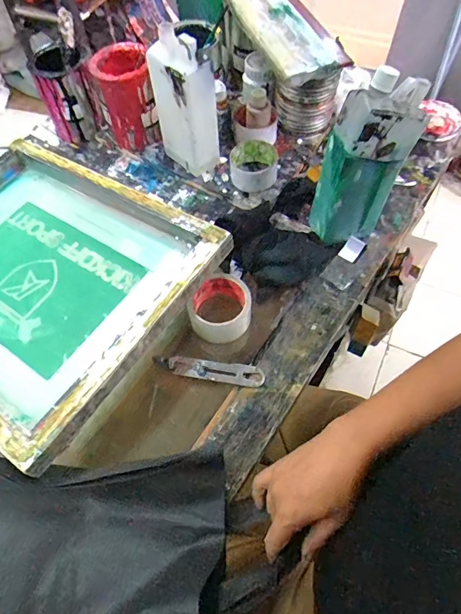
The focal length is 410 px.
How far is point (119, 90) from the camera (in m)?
0.719
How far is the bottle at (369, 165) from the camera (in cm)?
58.1
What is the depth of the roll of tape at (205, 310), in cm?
60.7
